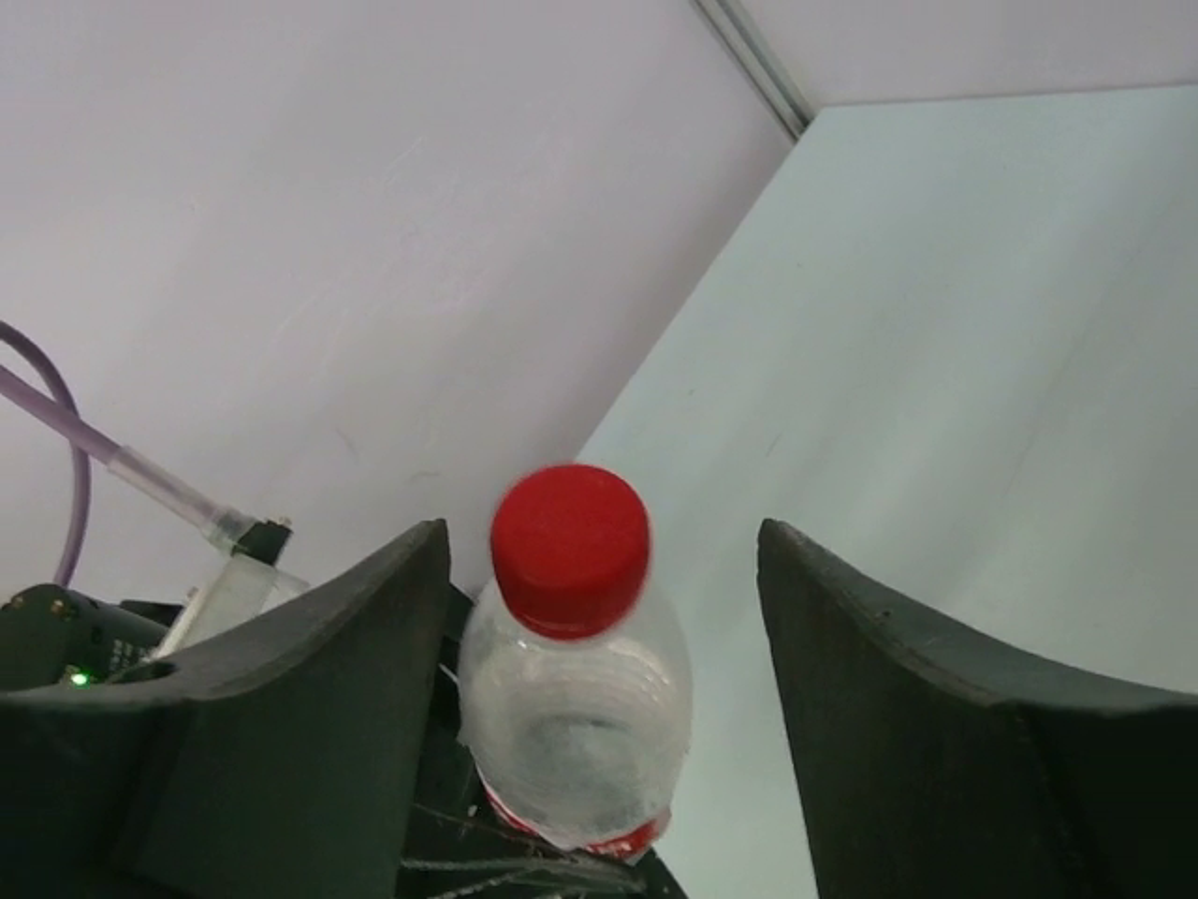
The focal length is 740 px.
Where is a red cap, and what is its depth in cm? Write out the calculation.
Pixel: (571, 525)
Endpoints: (569, 465), (569, 639)
Span in pixels = 639 - 465 = 174 px
Physical span ≈ 3.5 cm
Distance = focal length * physical span / span in pixels = 740 * 3.5 / 174 = 14.9 cm
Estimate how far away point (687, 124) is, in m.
0.843
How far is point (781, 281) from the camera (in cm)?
75.7
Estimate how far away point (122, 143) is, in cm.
59.8
